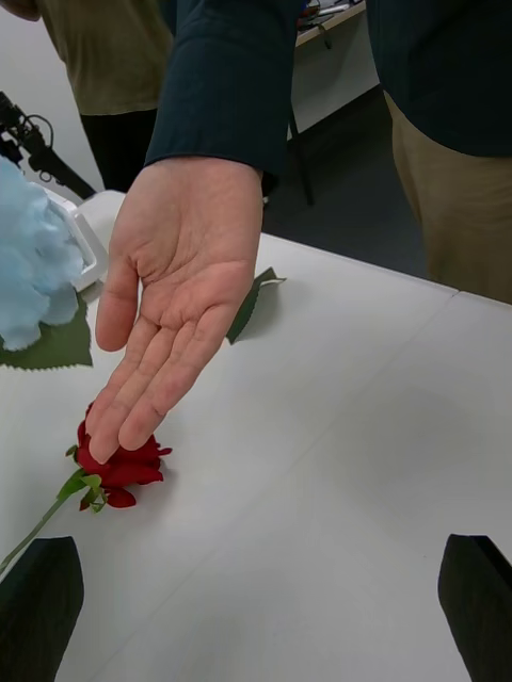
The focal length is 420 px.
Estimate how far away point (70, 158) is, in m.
2.075
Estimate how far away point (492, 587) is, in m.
0.077
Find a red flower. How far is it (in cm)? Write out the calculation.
Position in the image: (144, 465)
Edge pixels: (77, 459), (162, 478)
Apparent size = √((162 - 77)² + (478 - 459)²) = 87 px
Real size ≈ 6.9 cm
Depth = focal length · real size / apparent size = 420 · 6.9 / 87 = 33.3 cm
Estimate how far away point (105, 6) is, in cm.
109.3
